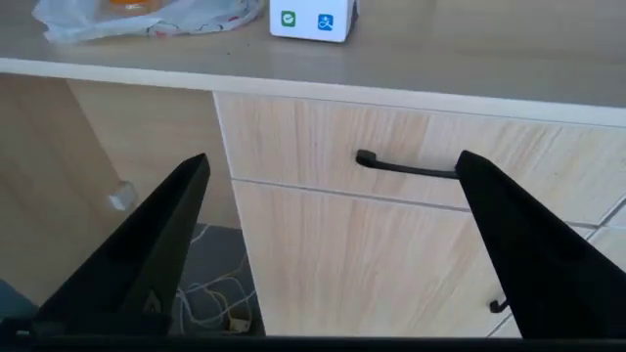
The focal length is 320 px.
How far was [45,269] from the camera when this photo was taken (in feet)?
3.49

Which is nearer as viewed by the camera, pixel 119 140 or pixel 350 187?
pixel 350 187

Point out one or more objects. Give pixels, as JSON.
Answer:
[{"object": "bag", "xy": [147, 18]}, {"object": "drawer handle", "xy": [406, 167]}]

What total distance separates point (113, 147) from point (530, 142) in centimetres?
128.7

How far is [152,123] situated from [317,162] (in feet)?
2.91

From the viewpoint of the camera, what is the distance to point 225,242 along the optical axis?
1365 millimetres

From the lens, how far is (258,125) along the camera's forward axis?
382 millimetres

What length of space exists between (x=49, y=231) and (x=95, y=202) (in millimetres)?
188

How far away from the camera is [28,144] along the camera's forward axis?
37.09 inches

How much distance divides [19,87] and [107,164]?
0.41m

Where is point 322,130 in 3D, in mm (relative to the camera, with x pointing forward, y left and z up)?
(374, -12, 52)

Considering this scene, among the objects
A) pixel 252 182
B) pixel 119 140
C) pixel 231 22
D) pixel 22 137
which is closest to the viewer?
pixel 231 22

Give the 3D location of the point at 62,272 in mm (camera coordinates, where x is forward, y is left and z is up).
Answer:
(1124, 888, -345)

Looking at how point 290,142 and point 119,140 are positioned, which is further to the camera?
point 119,140

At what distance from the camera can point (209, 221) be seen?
4.664ft

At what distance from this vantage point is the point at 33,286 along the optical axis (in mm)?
1035

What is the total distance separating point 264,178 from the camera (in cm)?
44.2

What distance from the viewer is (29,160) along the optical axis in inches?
37.48
